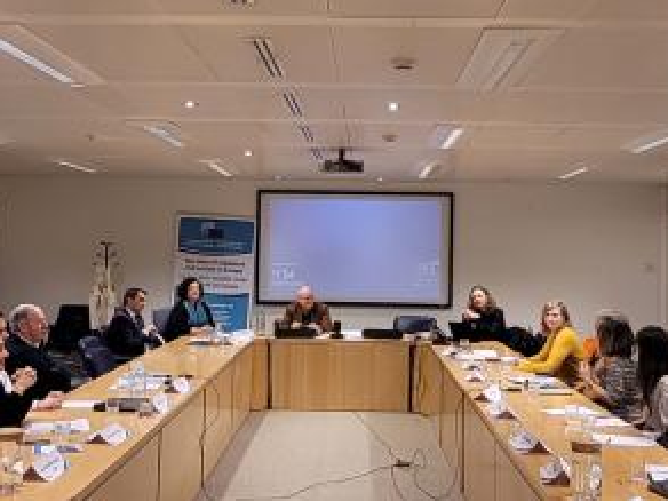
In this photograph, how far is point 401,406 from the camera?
7953 millimetres

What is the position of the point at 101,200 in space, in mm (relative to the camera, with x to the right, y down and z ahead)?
(-3106, -675, 10611)

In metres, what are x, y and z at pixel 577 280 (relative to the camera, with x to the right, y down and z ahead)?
(3.10, 0.37, 10.32)

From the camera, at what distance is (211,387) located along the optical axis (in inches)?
218

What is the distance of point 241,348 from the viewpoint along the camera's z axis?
7.07 m

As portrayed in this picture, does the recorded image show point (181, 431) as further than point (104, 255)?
No

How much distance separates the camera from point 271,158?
8113mm

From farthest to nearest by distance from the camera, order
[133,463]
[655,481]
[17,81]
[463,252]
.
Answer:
[463,252] > [17,81] > [133,463] > [655,481]

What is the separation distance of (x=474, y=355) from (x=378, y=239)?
386 centimetres

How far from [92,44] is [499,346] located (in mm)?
4938

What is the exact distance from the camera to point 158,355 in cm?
626

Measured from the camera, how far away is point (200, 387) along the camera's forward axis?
503cm

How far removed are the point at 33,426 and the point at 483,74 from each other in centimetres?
277

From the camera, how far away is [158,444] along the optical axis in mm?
3876

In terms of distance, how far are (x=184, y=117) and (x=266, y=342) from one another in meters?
3.07

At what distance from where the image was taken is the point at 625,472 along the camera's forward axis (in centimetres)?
310

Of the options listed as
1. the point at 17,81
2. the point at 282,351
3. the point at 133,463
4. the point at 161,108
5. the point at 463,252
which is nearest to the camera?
the point at 133,463

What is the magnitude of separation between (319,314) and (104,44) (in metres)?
5.35

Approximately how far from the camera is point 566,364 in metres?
5.89

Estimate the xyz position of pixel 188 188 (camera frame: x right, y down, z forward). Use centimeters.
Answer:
(-193, -82, 1056)

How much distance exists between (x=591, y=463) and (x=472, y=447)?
2207mm

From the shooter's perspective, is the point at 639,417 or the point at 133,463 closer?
the point at 133,463
